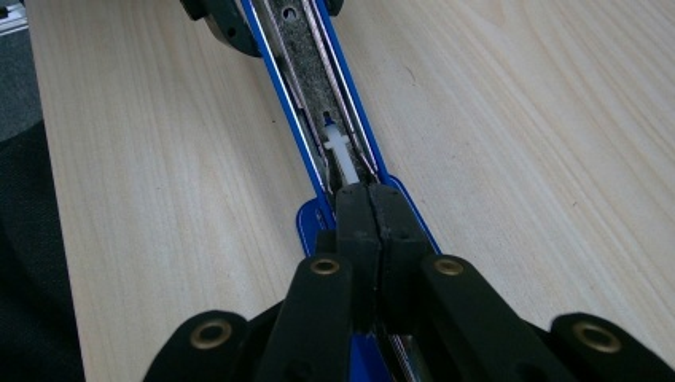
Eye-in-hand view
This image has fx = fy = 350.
1. Which one's nearer, point <185, 231> or point <331, 225>?
Point <331, 225>
2. i need the depth for point <196, 276>
5.7 inches
3. How far does the camera sit from point <214, 81>?
7.0 inches
4. Compute the depth of point <494, 78> in camera coordinates.
6.9 inches
5. How far does point <419, 51> lie from the point of view of this shot?
7.1 inches
6. what is distance of point <109, 80> to the camera
7.0 inches
7. Point <214, 81> and point <196, 276>: distance?
3.8 inches
